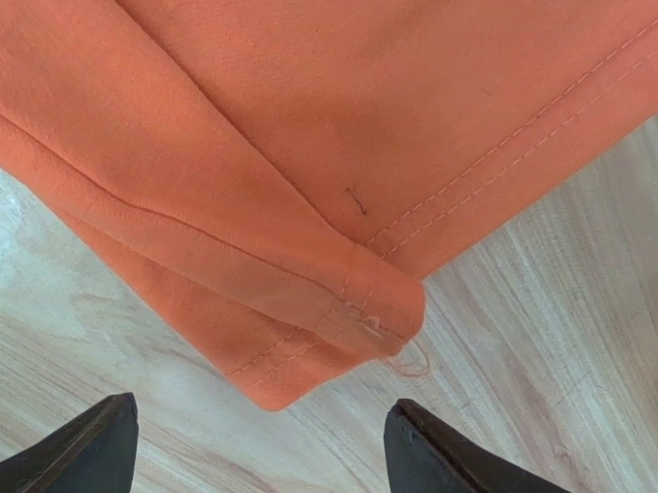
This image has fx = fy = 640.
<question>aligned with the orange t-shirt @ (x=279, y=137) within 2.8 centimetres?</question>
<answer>No</answer>
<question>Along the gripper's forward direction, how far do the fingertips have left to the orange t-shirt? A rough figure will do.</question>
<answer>5 centimetres</answer>
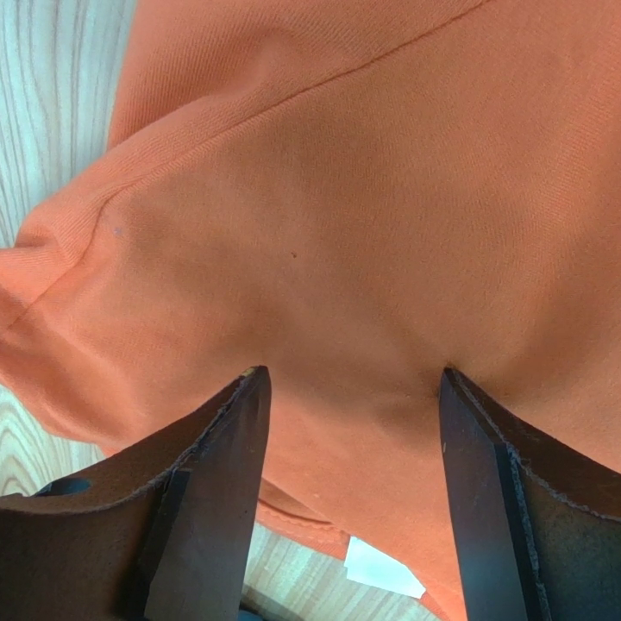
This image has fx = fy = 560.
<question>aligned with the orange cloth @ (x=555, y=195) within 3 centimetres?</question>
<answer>No</answer>
